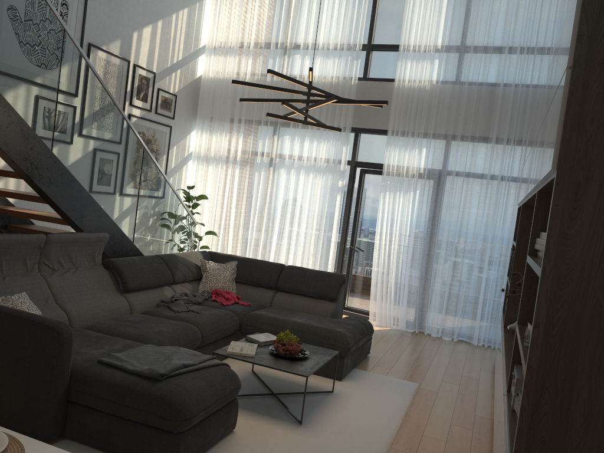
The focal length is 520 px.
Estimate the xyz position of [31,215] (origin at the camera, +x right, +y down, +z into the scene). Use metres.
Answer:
(-2.32, -0.09, 4.49)

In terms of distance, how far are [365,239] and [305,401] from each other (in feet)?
11.9

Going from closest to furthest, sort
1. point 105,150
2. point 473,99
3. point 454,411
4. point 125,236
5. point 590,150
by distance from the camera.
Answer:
point 590,150, point 454,411, point 105,150, point 125,236, point 473,99

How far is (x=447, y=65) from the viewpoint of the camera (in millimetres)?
6242

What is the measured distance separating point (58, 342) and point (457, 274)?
4.71 m

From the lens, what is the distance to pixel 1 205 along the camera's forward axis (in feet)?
15.9

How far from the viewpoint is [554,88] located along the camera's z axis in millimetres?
2457

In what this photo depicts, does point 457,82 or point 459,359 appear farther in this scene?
point 457,82

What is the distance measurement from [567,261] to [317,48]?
5617 millimetres

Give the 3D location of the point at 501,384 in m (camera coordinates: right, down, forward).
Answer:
(1.28, 1.01, 3.35)

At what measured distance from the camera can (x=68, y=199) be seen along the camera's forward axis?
4.04 meters

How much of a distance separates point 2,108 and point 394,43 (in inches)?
194

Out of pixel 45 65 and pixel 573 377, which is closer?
pixel 573 377

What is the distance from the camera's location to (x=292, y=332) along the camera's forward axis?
4443 mm

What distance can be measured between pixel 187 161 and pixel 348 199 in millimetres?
2434

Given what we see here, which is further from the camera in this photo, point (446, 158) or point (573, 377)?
point (446, 158)

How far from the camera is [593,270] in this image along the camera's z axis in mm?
1925

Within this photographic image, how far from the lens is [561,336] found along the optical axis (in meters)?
1.96

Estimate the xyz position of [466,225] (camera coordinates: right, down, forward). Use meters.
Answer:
(1.95, -0.02, 6.21)

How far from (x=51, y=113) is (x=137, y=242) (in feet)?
4.99

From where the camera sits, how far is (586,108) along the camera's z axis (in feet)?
6.33

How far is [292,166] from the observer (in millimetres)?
7150

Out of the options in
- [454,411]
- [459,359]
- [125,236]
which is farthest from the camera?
[459,359]
